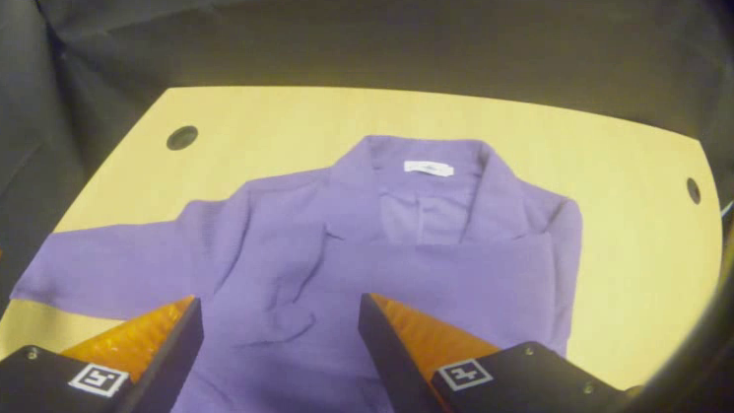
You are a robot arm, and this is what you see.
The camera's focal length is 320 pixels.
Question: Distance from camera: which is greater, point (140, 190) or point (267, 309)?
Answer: point (140, 190)

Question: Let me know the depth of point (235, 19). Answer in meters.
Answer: roughly 0.365 metres

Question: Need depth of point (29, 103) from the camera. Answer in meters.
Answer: roughly 0.371 metres

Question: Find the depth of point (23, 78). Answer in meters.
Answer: roughly 0.325 metres

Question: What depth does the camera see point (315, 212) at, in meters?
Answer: roughly 0.330 metres

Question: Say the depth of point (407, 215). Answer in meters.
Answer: roughly 0.337 metres

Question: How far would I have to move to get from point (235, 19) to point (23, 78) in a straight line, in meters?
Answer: roughly 0.573 metres

